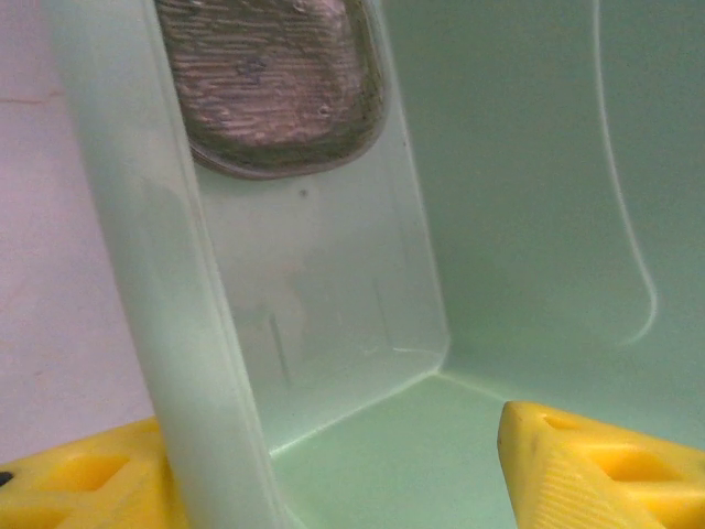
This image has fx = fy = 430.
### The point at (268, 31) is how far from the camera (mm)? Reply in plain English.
The point at (268, 31) is at a depth of 253 millimetres.

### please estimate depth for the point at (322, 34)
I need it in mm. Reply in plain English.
The distance from the camera to the point at (322, 34) comes out to 270 millimetres.

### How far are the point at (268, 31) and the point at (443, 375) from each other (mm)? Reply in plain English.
Measured point to point, the point at (268, 31) and the point at (443, 375) are 266 millimetres apart.

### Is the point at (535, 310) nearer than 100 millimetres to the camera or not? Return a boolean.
false

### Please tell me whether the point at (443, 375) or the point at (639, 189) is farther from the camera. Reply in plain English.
Comparing the point at (639, 189) and the point at (443, 375), the more distant object is the point at (443, 375).

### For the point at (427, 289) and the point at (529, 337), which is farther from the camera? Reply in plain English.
When the point at (427, 289) and the point at (529, 337) are compared by camera distance, the farther is the point at (427, 289).

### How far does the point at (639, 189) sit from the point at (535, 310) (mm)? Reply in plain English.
Taking depth into account, the point at (535, 310) and the point at (639, 189) are 97 millimetres apart.

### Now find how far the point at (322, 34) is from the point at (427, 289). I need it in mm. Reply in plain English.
A straight line from the point at (427, 289) to the point at (322, 34) would be 195 millimetres long.

